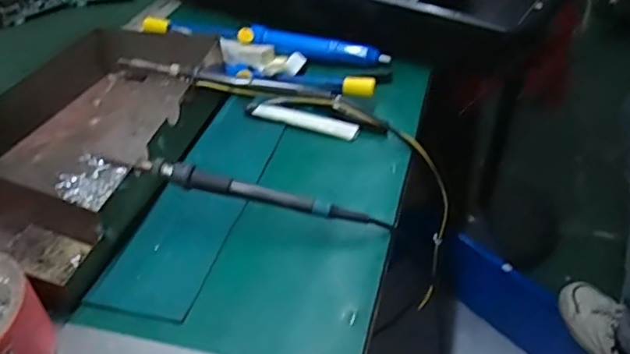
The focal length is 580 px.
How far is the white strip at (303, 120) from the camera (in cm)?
61.6
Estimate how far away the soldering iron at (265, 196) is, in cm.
48.3
